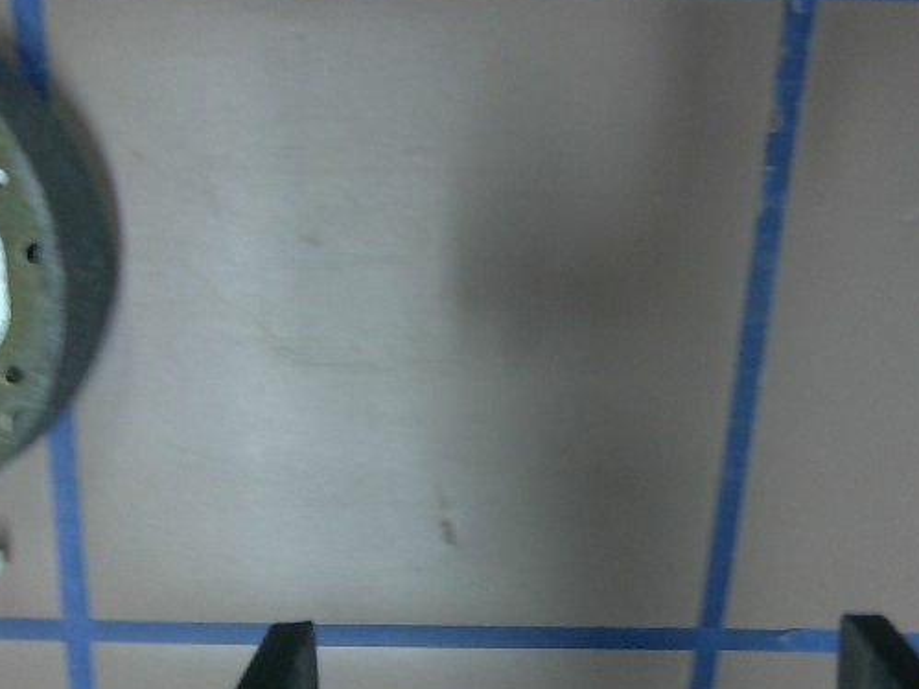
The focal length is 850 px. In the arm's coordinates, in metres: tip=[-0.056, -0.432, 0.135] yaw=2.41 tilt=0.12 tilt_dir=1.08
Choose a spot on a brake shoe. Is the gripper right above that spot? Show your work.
Brake shoe: pixel (4, 347)
Spot straight below the gripper: (530, 395)
Gap right in the image ≈ -0.171 m
Gap up in the image ≈ 0.028 m
Image right, in the arm's axes = (cos(yaw), sin(yaw)) = (cos(2.41), sin(2.41)) = (-0.744, 0.668)
Image up, in the arm's axes = (-sin(yaw), cos(yaw)) = (-0.668, -0.744)
Move = gap right × image right + gap up × image up = -0.171 × (-0.744, 0.668) + 0.028 × (-0.668, -0.744) = (0.109, -0.135) m
New position = tip + move = (-0.056, -0.432) + (0.109, -0.135) = (0.053, -0.567) m
Length of the move = √(0.109² + (-0.135)²) = 0.174 m
Lined up (within 0.02 m)? 0.174 ≥ 0.02, so no
